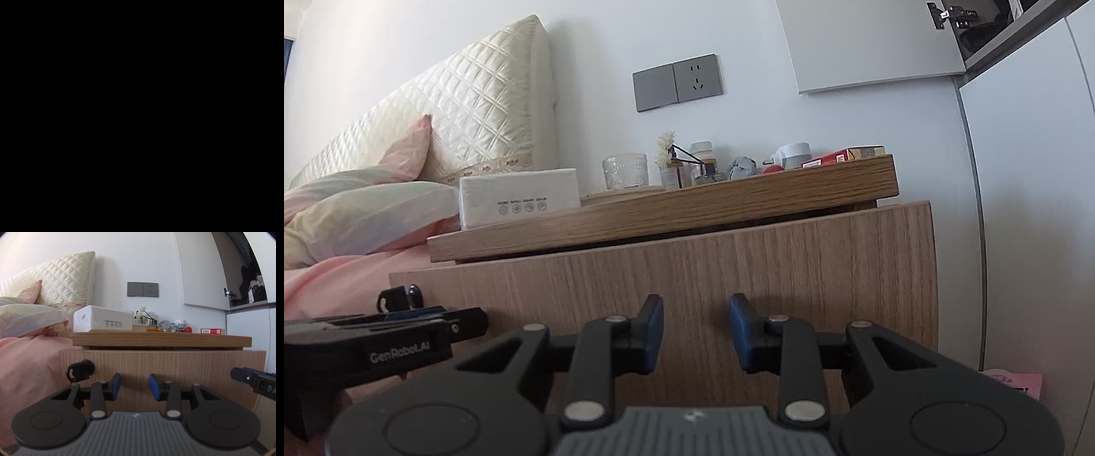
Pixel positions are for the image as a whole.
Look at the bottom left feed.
I'm checking: the surface at (94, 296) further than 40 centimetres from the camera?
1: No
2: Yes
Answer: 2
In three-dimensional space, how far apart are the surface at (94, 296) and the key at pixel (80, 371)?
1: 36.5 centimetres
2: 60.6 centimetres
Answer: 2
Compared to the surface at (234, 417), how much farther from the lens is the red ball at pixel (188, 329)?
1: 173.3 centimetres
2: 19.4 centimetres
3: 40.2 centimetres
4: 83.5 centimetres
Answer: 3
The key at pixel (80, 371) is how far from the camera?
1: 6.9 centimetres
2: 3.5 centimetres
3: 13.9 centimetres
4: 1.7 centimetres
Answer: 3
Compared with the surface at (189, 368), is the white tissue pack at pixel (101, 321) closer to the camera?
1: Yes
2: No
Answer: 2
Can you tell how far the surface at (234, 340) is from the camera?
1: 21.4 centimetres
2: 6.1 centimetres
3: 11.4 centimetres
4: 3.2 centimetres
Answer: 1
